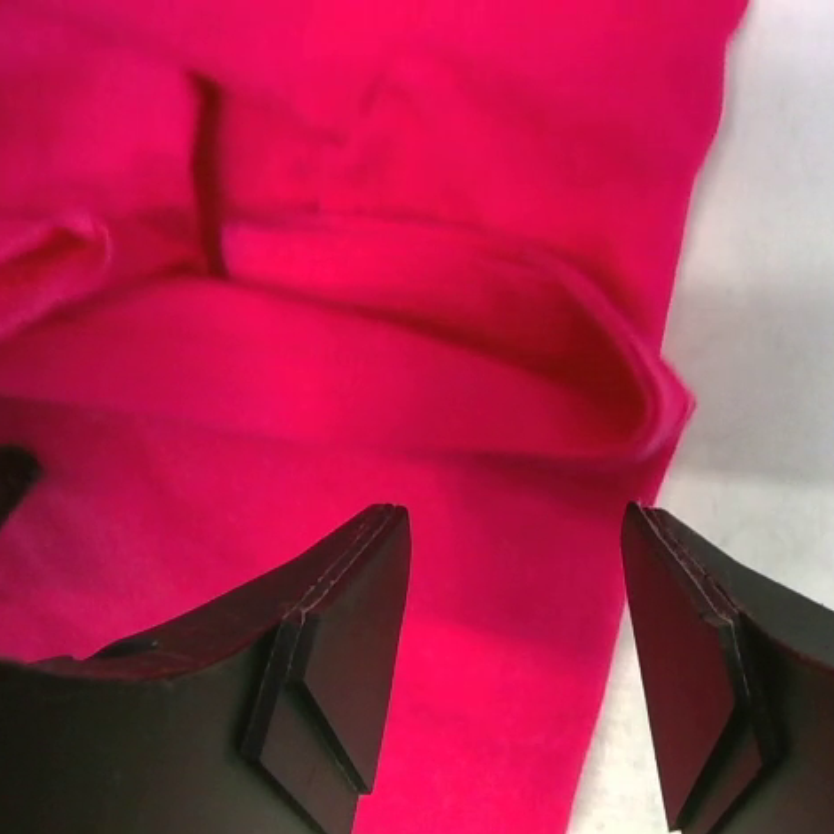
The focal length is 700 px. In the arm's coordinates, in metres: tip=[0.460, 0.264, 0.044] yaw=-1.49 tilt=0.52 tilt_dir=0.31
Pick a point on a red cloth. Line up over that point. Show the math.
Red cloth: pixel (300, 261)
Going straight down, the gripper lands at: (515, 471)
Offset right in the image ≈ -0.046 m
Offset up in the image ≈ 0.049 m
Image right, in the arm's axes = (cos(yaw), sin(yaw)) = (cos(-1.49), sin(-1.49)) = (0.081, -0.997)
Image up, in the arm's axes = (-sin(yaw), cos(yaw)) = (0.997, 0.081)
Move = offset right × image right + offset up × image up = -0.046 × (0.081, -0.997) + 0.049 × (0.997, 0.081) = (0.045, 0.050) m
New position = tip + move = (0.460, 0.264) + (0.045, 0.050) = (0.505, 0.314) m
Length of the move = √(0.045² + 0.050²) = 0.067 m
Lined up to begin with (within 0.02 m)? 0.067 ≥ 0.02, so no
